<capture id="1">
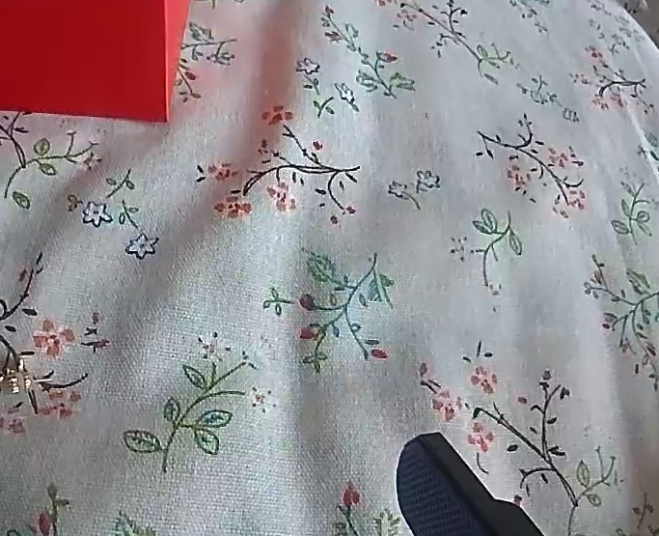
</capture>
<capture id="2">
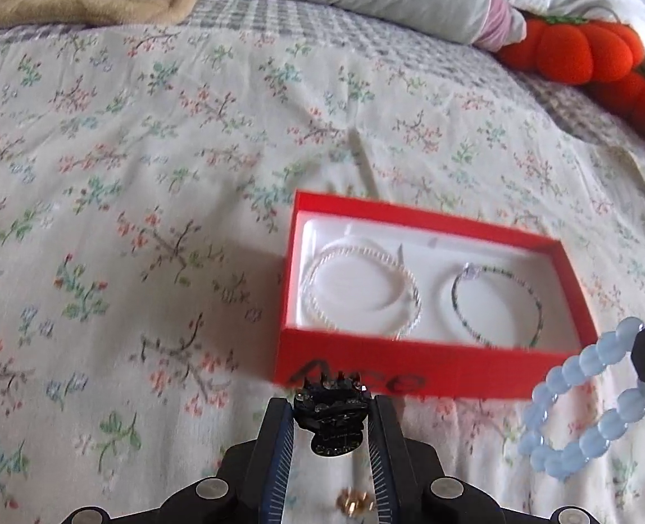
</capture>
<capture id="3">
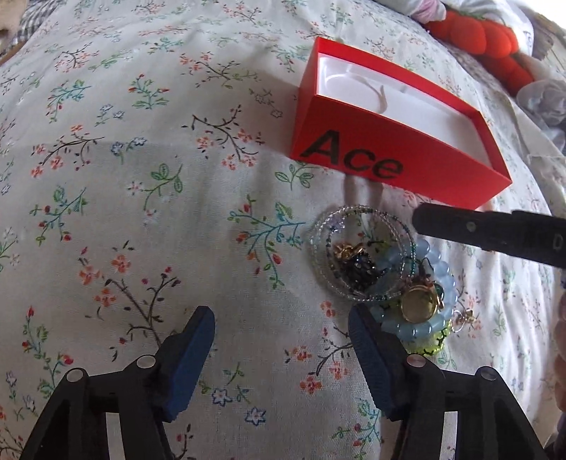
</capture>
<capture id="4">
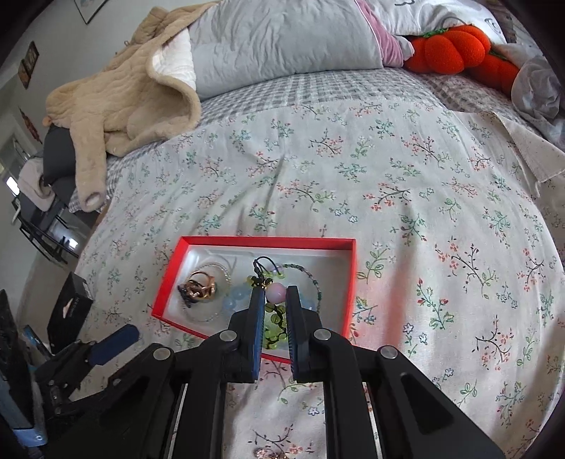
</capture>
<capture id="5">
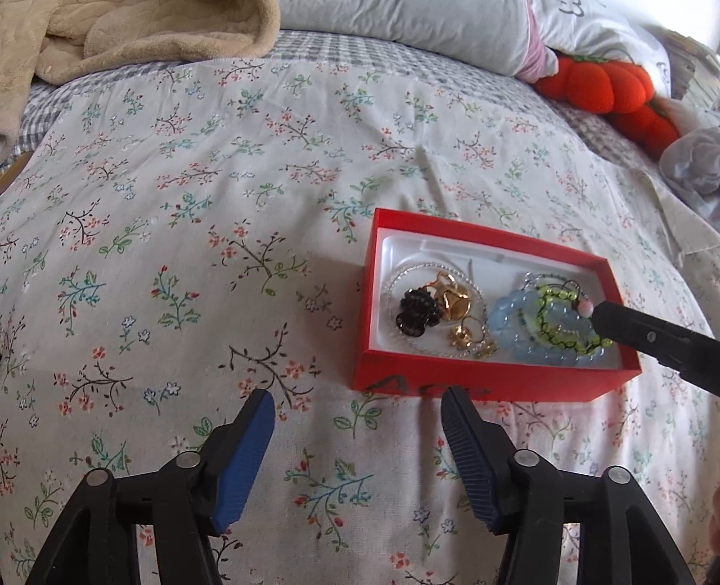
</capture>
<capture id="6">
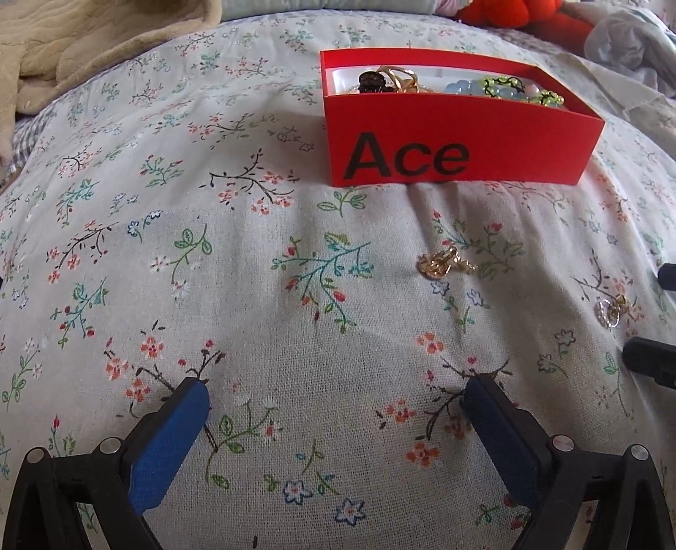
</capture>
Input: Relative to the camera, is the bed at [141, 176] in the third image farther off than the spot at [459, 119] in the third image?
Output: no
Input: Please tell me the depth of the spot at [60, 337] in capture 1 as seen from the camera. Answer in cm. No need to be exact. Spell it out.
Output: sixteen centimetres
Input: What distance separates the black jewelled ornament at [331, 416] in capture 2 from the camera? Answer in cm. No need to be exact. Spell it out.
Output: eleven centimetres
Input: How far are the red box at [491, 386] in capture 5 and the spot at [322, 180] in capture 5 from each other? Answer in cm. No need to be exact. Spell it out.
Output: twenty-two centimetres
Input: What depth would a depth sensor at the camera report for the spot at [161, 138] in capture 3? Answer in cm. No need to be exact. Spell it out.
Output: fifteen centimetres
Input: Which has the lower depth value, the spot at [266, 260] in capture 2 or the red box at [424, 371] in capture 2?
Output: the red box at [424, 371] in capture 2
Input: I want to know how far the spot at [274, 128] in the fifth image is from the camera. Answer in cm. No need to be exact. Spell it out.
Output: thirty-four centimetres
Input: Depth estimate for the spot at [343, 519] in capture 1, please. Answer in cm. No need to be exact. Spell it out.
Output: fifteen centimetres
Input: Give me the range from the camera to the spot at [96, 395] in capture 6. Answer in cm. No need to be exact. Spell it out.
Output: ten centimetres
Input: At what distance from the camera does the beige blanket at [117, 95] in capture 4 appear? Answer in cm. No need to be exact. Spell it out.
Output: sixty-one centimetres
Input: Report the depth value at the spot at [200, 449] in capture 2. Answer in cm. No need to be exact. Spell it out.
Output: eighteen centimetres
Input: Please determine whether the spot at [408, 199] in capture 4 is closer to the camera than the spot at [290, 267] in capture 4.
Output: no
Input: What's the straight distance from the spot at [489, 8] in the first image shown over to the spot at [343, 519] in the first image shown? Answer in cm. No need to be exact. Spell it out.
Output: twenty-seven centimetres
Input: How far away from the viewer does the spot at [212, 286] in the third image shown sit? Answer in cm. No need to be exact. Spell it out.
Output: thirteen centimetres
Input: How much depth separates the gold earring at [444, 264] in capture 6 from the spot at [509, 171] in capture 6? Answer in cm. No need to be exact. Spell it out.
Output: two centimetres
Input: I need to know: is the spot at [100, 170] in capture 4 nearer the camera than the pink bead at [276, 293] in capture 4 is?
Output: no
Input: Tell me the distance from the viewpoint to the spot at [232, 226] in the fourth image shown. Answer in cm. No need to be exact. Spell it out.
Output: twenty-eight centimetres
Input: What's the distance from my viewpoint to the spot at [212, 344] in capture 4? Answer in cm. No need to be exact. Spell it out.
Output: seven centimetres
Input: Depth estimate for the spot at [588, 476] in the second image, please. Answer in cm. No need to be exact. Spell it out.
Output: twenty centimetres
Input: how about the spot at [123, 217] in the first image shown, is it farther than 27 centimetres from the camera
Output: no
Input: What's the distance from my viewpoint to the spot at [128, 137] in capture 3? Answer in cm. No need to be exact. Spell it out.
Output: fourteen centimetres
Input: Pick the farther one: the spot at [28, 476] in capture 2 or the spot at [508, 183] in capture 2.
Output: the spot at [508, 183] in capture 2
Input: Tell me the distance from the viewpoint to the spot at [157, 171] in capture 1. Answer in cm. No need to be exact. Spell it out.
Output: nineteen centimetres
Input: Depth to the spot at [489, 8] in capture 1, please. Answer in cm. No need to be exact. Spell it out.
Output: thirty centimetres
